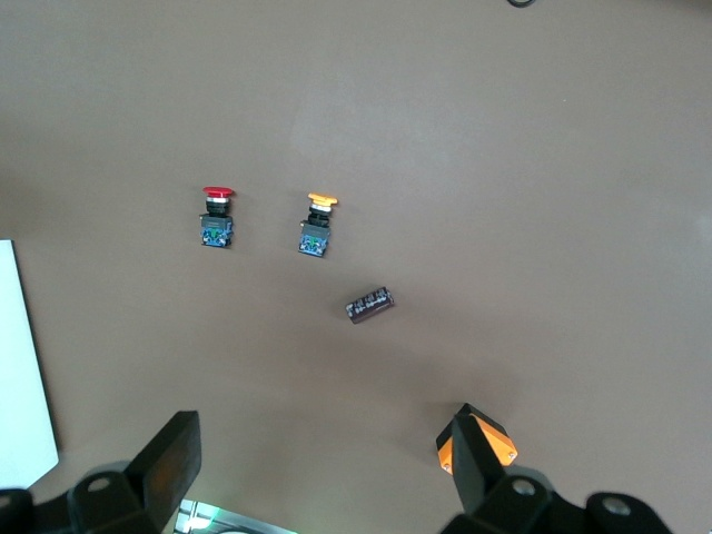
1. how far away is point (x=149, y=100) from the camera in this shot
Roughly 576 mm.
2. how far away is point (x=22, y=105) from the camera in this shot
Roughly 587 mm.
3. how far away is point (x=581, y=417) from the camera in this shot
Roughly 614 mm.
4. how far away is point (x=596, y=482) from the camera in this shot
Roughly 629 mm.
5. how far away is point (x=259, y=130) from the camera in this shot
Roughly 574 mm.
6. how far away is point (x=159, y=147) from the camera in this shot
Roughly 586 mm.
